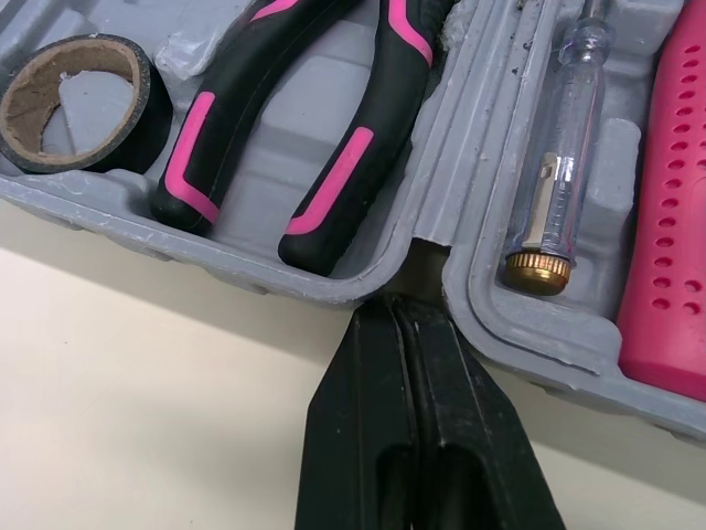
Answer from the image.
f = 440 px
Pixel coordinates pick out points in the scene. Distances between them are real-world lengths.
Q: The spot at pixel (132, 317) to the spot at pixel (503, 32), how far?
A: 11.4 cm
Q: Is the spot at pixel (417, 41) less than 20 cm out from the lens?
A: yep
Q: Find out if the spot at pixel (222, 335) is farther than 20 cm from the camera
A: nope
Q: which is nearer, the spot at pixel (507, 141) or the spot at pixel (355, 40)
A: the spot at pixel (507, 141)
